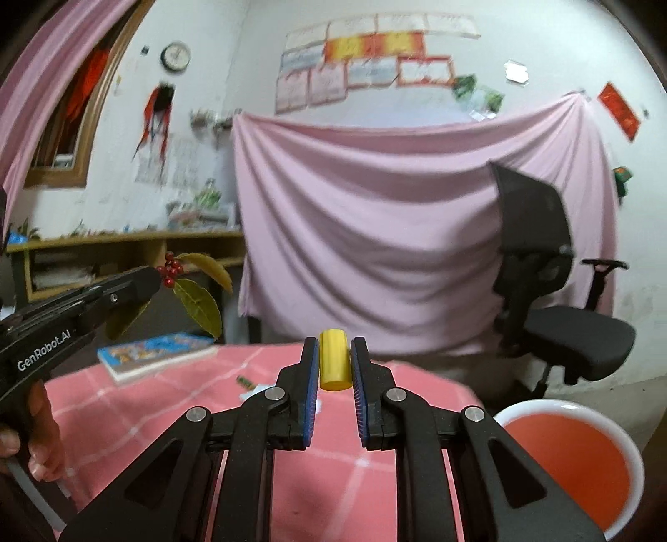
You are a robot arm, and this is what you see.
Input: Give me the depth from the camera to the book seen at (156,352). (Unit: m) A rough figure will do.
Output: 0.33
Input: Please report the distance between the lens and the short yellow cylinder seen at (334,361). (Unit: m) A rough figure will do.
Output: 0.11
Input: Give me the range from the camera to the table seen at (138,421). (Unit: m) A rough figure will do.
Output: 0.19
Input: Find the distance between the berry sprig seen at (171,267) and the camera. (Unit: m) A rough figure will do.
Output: 0.15
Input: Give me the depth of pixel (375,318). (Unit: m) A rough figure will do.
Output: 1.04
